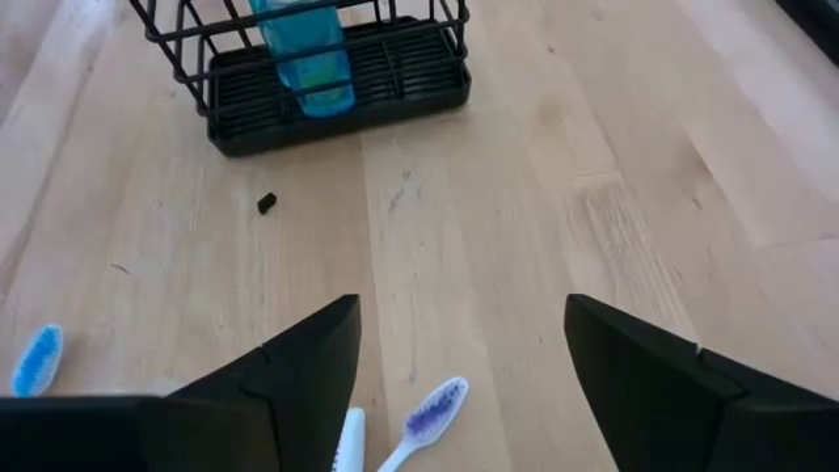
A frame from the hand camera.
(1) In this image, is the toothbrush at (429, 420) less than 30 mm from the tips of the fingers? Write 1 for yes and 0 for no.
Solution: 0
